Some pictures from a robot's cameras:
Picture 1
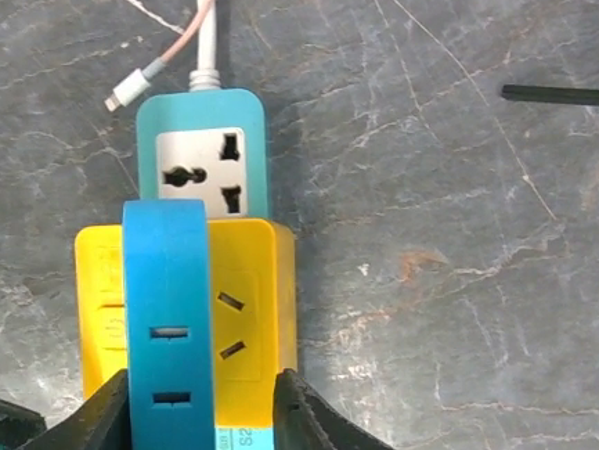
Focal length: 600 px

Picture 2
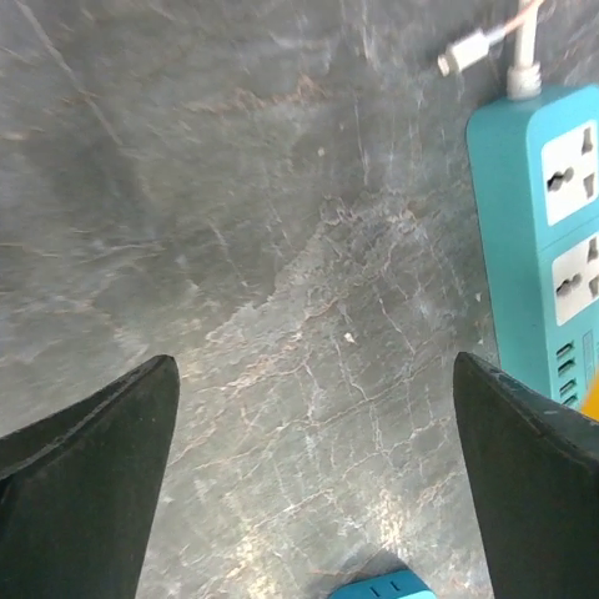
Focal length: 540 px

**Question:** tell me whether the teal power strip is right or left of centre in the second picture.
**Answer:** right

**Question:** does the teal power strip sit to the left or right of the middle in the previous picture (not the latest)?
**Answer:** left

